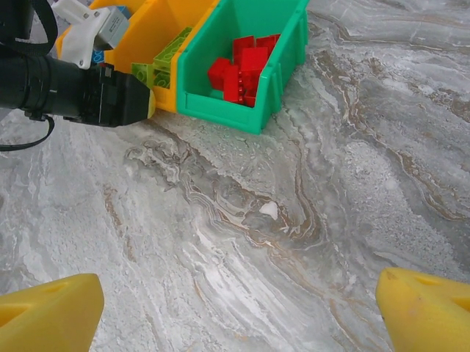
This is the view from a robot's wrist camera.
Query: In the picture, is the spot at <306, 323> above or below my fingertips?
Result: The spot at <306, 323> appears below the fingertips in the picture.
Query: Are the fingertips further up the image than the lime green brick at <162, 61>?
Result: No.
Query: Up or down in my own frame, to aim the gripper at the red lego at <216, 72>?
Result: Move up.
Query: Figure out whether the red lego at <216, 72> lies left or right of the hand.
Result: I'd say left.
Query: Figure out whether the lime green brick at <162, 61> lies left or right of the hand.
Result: I'd say left.
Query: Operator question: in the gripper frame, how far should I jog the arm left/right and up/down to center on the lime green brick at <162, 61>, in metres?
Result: Go 0.102 m left and 0.047 m up.
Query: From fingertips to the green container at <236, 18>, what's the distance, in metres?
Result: approx 0.404 m
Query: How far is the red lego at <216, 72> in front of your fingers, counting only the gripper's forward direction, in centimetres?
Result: Approximately 33.9 cm.
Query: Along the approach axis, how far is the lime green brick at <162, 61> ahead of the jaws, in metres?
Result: Approx. 0.361 m.
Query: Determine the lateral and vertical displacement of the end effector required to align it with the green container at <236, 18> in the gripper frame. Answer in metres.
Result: Move 0.001 m right and 0.102 m up.
